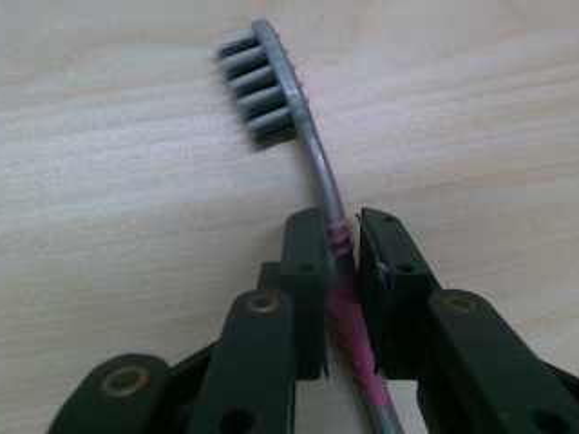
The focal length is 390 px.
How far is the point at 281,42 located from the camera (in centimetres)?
11.2

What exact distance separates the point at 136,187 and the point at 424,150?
0.084 metres

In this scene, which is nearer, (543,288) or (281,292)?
(281,292)

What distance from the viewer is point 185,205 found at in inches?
4.26

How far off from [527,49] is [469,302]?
10.0 centimetres

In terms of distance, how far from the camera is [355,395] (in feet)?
0.332

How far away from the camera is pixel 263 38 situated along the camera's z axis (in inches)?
4.22

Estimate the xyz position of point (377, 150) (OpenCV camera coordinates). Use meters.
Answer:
(0.026, -0.020, 0.117)

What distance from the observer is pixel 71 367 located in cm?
10.4

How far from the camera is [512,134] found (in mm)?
124

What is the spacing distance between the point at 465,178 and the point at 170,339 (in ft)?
0.329

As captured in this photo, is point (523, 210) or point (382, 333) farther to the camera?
point (523, 210)

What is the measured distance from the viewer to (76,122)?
0.104 meters

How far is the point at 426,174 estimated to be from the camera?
12.0cm

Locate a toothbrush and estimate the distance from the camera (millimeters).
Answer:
[313, 150], 105 millimeters

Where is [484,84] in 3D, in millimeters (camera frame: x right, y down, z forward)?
(62, -42, 123)

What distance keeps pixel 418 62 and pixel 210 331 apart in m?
0.101

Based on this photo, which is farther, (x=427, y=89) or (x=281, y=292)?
(x=427, y=89)
